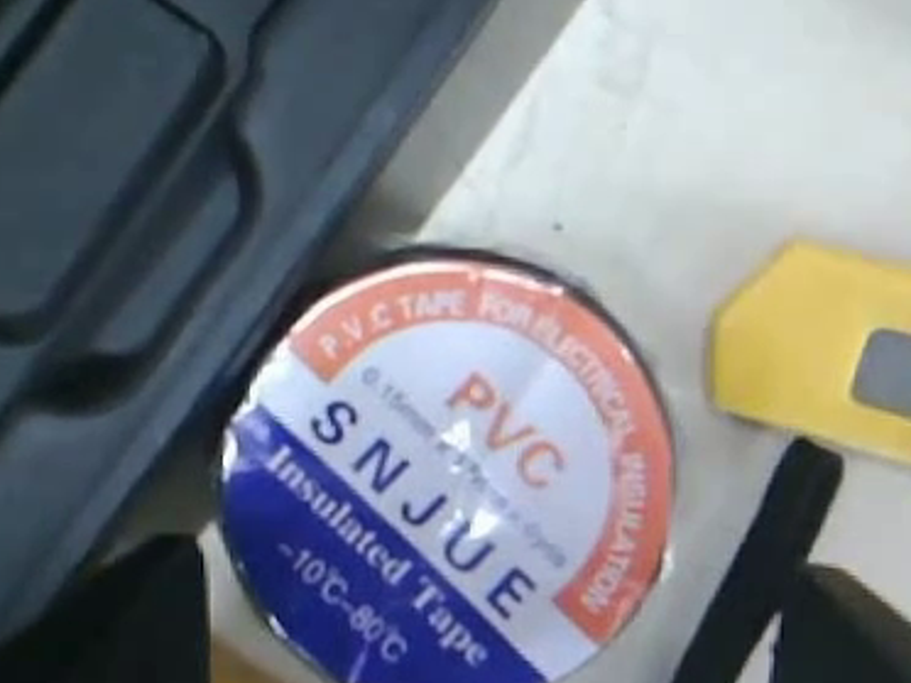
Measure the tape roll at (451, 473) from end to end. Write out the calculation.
Actual span: about 5.0 cm
Endpoints: (288, 646), (611, 324)
Apparent span = sqrt((611 - 288)^2 + (646 - 324)^2) = 456 px
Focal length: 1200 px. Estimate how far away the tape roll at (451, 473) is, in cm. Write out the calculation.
Distance from the camera = focal length * actual span / apparent span = 1200 * 5.0 / 456 = 13.2 cm
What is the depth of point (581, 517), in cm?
13.3
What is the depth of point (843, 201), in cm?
15.0
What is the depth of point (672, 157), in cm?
14.9
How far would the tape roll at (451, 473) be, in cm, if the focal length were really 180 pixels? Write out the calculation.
Distance from the camera = focal length * actual span / apparent span = 180 * 5.0 / 456 = 2.0 cm
